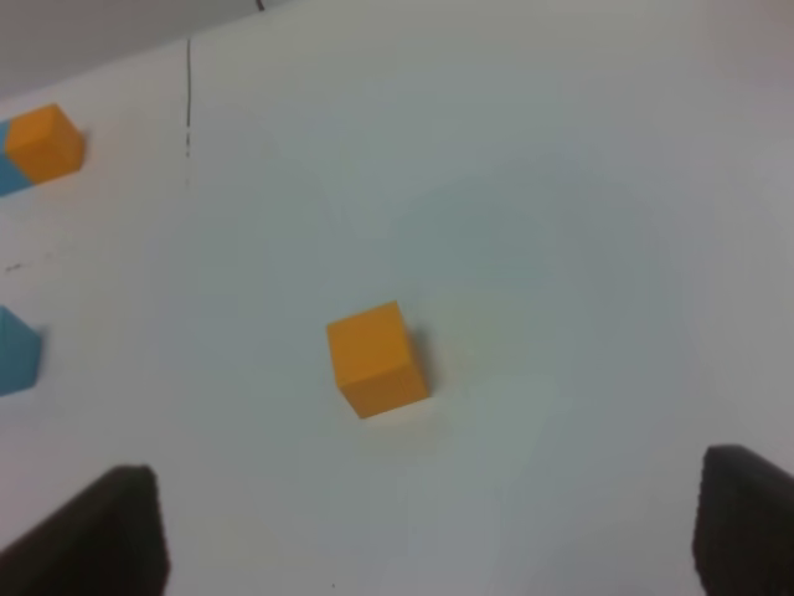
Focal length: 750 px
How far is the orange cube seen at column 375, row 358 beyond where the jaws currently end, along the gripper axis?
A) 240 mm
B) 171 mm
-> A
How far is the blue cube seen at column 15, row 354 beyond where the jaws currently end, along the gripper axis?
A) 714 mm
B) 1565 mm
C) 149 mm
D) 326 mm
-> D
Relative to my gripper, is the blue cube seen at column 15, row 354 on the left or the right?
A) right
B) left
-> B
